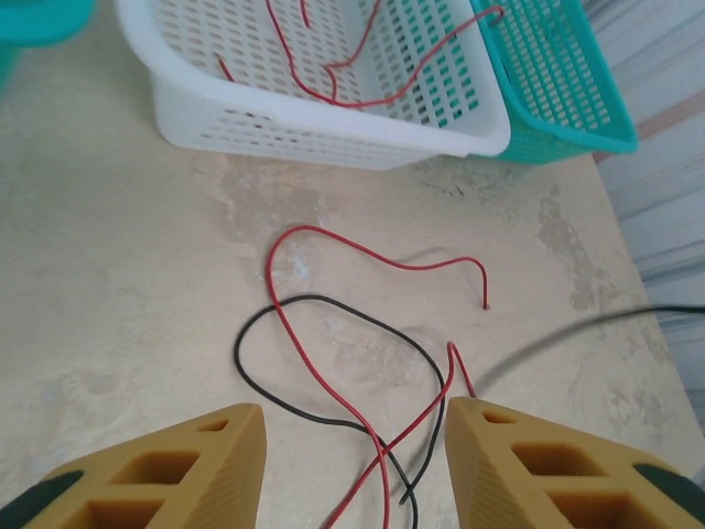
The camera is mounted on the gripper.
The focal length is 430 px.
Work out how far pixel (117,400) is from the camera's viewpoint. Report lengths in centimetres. Along the camera's viewing axis, pixel (117,400) is 21.7 cm out.
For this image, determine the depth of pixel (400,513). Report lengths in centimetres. Looking through the camera, pixel (400,513) is about 28.7 cm away.
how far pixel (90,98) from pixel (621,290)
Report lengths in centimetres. Measured point to point, pixel (90,98) and pixel (621,290) are 63.8 cm apart.
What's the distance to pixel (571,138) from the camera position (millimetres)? Pixel (571,138) is at a depth of 384 mm.
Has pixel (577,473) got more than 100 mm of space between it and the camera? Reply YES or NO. NO
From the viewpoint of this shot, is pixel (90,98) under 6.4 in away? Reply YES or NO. NO
